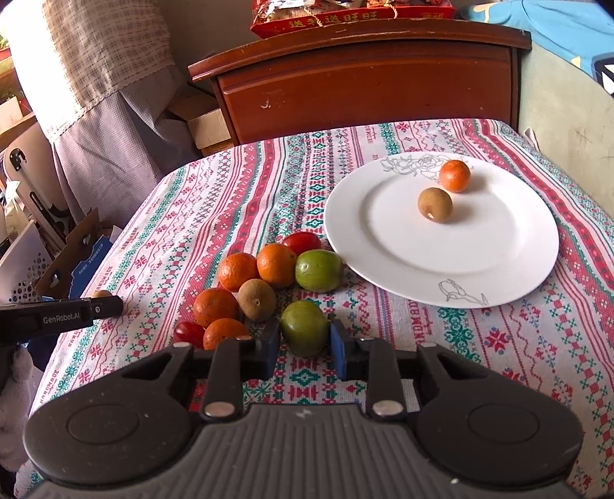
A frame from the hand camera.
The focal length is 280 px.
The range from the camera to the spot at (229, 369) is 75 mm.
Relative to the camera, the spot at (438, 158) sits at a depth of 271 mm.
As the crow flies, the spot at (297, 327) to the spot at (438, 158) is 245 mm.
